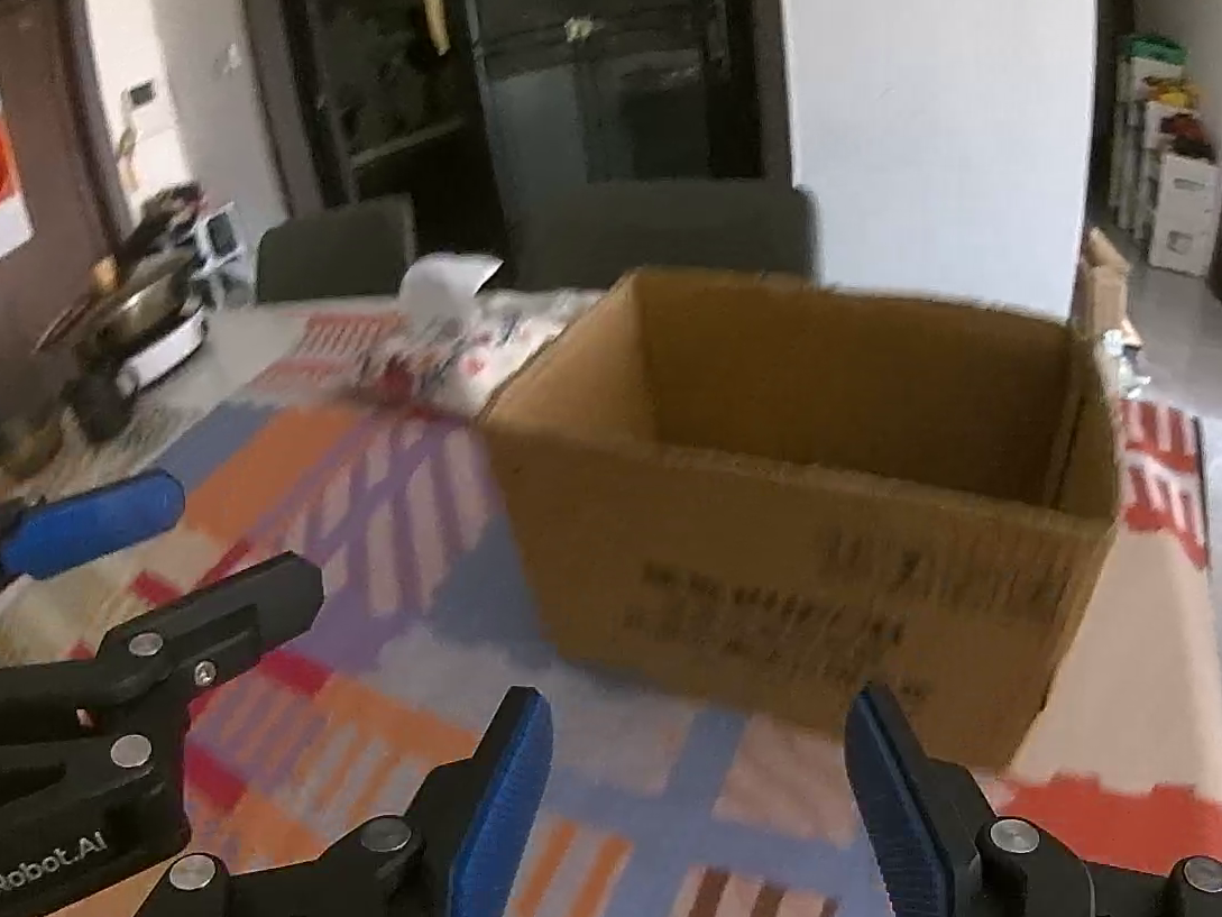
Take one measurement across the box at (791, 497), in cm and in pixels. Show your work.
True size ~ 19.6 cm
Edge pixels: (745, 708), (836, 293)
Size in pixels = sqrt((836 - 745)**2 + (708 - 293)**2) = 425 px
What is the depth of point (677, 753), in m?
0.30
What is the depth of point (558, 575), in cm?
29.2
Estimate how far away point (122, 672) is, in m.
0.09
